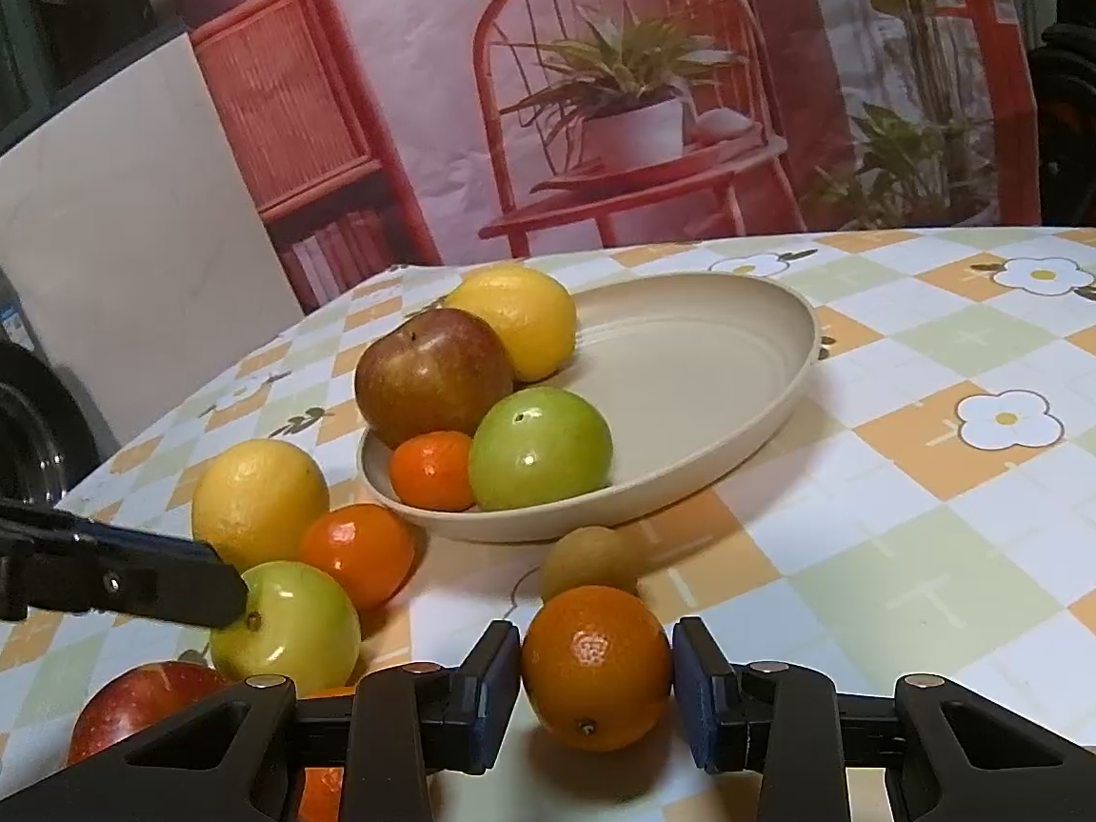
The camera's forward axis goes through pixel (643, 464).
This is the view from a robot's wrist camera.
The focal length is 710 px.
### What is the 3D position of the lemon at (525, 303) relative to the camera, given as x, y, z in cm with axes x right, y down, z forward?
(-3.3, -7.6, 32.0)

